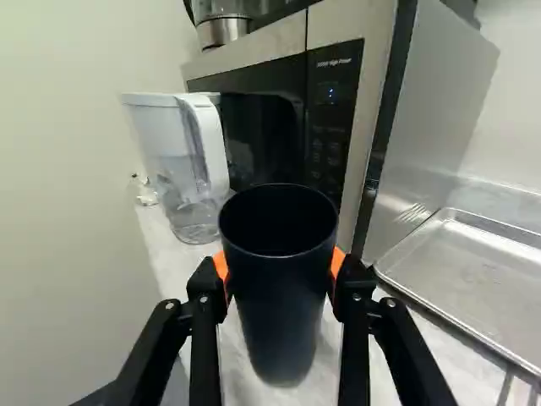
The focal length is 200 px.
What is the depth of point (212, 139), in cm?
25.1
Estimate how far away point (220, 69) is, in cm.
33.7
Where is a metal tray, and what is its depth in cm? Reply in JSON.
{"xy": [468, 266], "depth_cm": 32.3}
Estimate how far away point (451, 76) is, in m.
0.22
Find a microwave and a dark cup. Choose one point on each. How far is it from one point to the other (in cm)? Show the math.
Microwave: at (341, 84), depth ≈ 17.9 cm
Dark cup: at (276, 226), depth ≈ 16.7 cm
Difference in the image plane ≈ 13.8 cm
Depth difference = 17.9 - 16.7 = 1.2 cm
Distance = √(difference in the image plane² + depth difference²) = √(13.8² + 1.2²) = 13.9 cm
